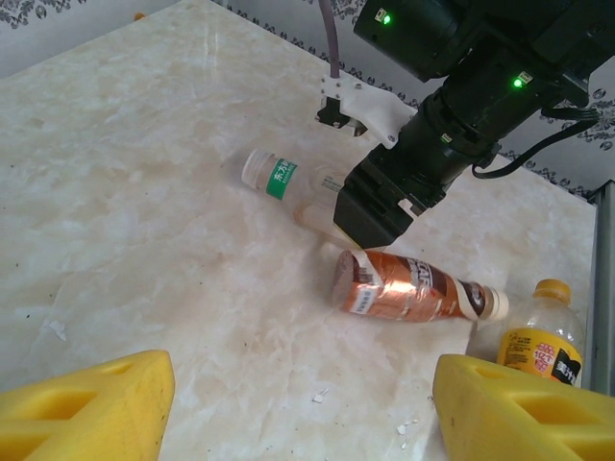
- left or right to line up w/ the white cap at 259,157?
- Left.
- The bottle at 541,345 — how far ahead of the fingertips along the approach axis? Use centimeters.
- 17 centimeters.
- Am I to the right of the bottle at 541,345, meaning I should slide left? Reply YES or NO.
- NO.
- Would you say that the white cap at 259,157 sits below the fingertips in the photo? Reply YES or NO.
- NO.
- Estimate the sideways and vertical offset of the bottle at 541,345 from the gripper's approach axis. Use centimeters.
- Right: 20 centimeters, down: 15 centimeters.
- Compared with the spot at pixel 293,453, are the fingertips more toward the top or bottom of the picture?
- Top.
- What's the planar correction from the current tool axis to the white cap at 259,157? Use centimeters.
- Left: 5 centimeters, down: 3 centimeters.
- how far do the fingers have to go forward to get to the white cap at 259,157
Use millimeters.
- 318 millimeters.
